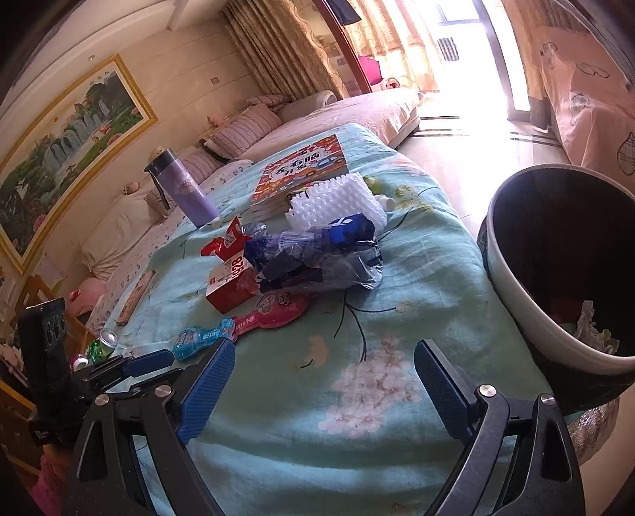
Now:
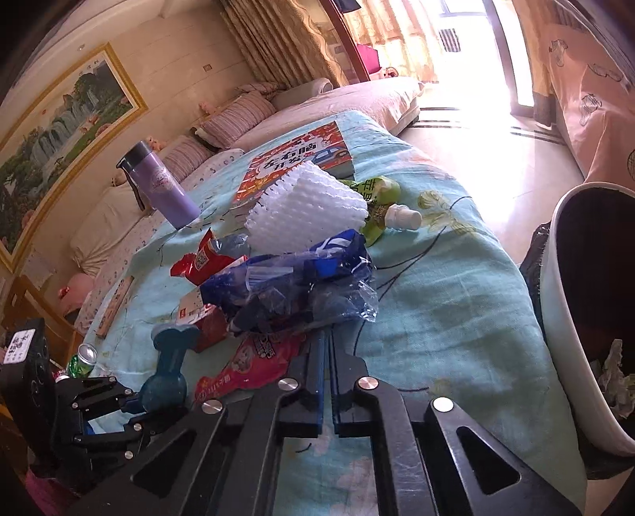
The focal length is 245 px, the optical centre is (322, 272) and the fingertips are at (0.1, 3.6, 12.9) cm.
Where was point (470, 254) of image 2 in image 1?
[429, 223]
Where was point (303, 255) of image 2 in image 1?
[322, 226]
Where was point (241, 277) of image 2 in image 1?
[276, 238]
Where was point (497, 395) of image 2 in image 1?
[446, 309]
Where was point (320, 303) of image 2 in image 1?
[330, 262]
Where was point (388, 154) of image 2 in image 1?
[377, 160]
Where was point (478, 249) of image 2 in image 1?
[435, 219]
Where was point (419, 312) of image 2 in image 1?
[391, 264]
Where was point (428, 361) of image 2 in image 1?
[396, 292]
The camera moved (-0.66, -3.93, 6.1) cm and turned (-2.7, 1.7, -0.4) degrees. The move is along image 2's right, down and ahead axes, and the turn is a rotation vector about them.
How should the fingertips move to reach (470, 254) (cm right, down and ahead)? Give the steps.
Match in image 1: (429, 223)
Lens distortion: too large to triangulate
Estimated depth ≈ 13.4 cm
Right of the camera ≈ 9.4 cm
Down from the camera ≈ -1.1 cm
Offset = (right, down, depth) − fingertips = (9.4, -1.1, 13.4) − (0.1, 3.6, 12.9) = (9.3, -4.7, 0.5) cm
Would the fingertips close on that exact spot? no
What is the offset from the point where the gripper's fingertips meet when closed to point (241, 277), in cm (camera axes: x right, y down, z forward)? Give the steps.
Match in image 1: (276, 238)
Lens distortion: small
Without the rotation = (276, 238) rotated by (2.7, -1.7, 0.4) degrees = (268, 226)
Disparity in y = 226 − 277 = -51 px
Pixels from centre = 226 − 272 = -46 px
Depth = (focal length × move down − pixels from centre × move ahead) ÷ disparity = (245 × (-3.93) − (-46) × 6.1) ÷ (-51) = (-962.85 − (-280.6)) ÷ (-51) = -682.25 ÷ (-51) = 13.4 cm
Right of the camera ≈ -4.6 cm
Down from the camera ≈ 0.3 cm
Offset = (right, down, depth) − fingertips = (-4.6, 0.3, 13.4) − (0.1, 3.6, 12.9) = (-4.7, -3.3, 0.5) cm
Would the fingertips close on that exact spot? no
